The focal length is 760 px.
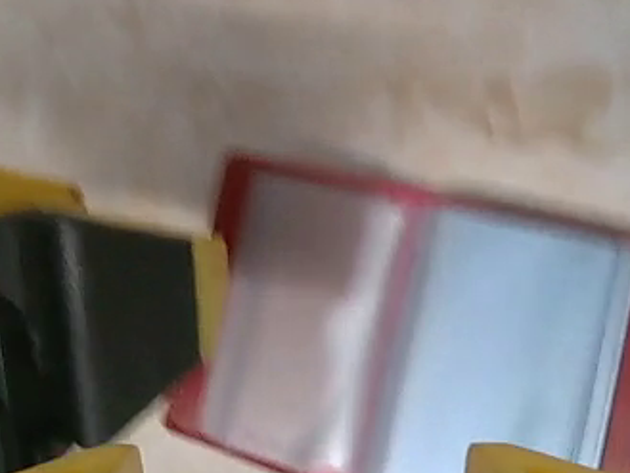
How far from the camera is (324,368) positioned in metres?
0.265

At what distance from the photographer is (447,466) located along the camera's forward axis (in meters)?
0.233

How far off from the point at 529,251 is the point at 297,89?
0.363 feet

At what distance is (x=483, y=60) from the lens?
24.1 centimetres

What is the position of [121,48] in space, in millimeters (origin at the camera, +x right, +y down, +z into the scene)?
(-91, -88, 349)

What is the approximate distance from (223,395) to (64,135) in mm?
167

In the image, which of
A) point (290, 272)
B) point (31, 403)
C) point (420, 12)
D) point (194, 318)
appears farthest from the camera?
point (290, 272)

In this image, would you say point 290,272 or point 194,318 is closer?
point 194,318

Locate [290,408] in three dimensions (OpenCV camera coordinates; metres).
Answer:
(-0.009, 0.061, 0.271)

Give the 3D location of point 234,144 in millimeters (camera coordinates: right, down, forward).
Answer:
(-33, -37, 303)

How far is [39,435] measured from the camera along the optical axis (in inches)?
7.11

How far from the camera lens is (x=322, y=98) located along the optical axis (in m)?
0.278

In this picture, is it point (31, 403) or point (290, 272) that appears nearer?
point (31, 403)

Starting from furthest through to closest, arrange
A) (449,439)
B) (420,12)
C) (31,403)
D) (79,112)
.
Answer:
(79,112) → (420,12) → (449,439) → (31,403)

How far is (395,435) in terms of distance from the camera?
245 millimetres

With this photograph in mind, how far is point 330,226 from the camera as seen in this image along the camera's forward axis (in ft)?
0.887

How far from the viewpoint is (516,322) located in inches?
8.83

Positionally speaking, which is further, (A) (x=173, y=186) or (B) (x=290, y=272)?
(A) (x=173, y=186)

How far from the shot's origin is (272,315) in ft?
0.912

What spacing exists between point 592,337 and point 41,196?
20.3 cm

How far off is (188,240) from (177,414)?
12.2cm

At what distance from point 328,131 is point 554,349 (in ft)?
0.366

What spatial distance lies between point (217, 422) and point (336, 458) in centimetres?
5.3
